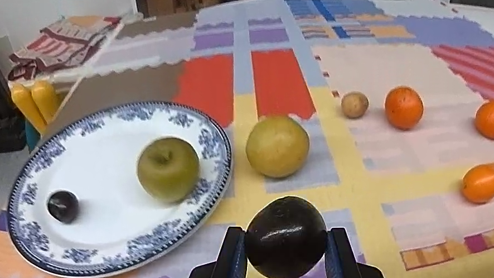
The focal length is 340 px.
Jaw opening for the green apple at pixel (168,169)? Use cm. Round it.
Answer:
5 cm
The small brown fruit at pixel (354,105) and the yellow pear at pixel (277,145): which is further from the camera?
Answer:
The small brown fruit
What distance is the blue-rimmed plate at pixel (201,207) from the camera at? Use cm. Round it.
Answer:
24 cm
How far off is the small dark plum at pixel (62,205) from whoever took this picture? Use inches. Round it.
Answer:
9 in
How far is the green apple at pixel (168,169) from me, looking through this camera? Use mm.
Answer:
230 mm
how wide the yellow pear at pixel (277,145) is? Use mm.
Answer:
49 mm
